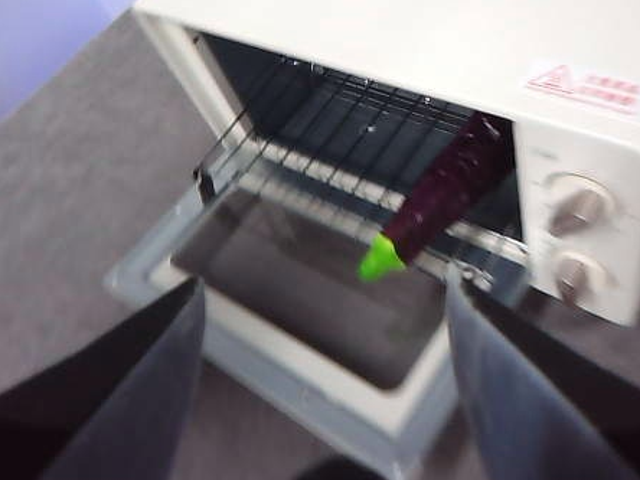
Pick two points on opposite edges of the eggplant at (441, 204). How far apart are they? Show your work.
True size ≈ 3.5 cm
Endpoints: (417, 183), (459, 219)
Size in the image = sqrt((459 - 417)^2 + (219 - 183)^2) = 55 px
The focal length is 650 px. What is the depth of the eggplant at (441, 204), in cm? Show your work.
Distance from the camera = focal length * true size / size in the image = 650 * 3.5 / 55 = 41.4 cm
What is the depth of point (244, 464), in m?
0.447
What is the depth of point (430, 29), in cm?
35.4
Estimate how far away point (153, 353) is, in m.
0.098
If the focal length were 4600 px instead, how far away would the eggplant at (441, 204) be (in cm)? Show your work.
Distance from the camera = focal length * true size / size in the image = 4600 * 3.5 / 55 = 292.7 cm
